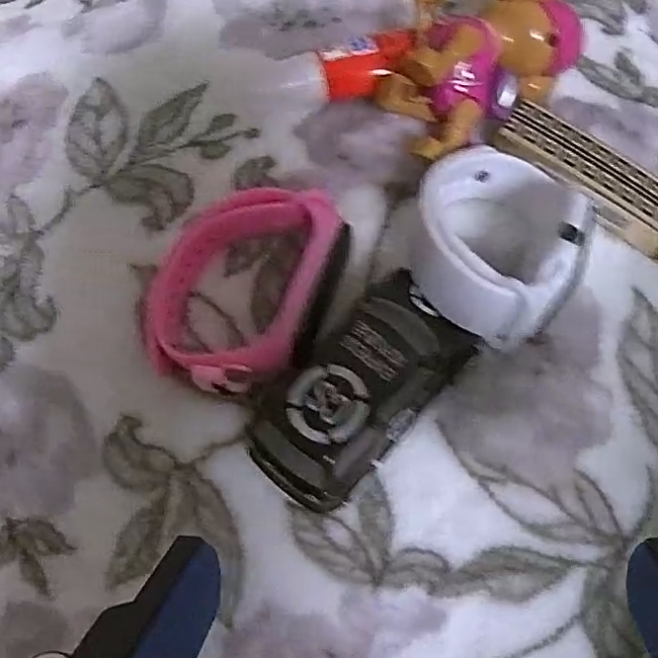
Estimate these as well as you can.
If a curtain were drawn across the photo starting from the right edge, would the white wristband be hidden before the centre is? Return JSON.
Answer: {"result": "yes"}
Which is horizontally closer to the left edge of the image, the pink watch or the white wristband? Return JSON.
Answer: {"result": "the pink watch"}
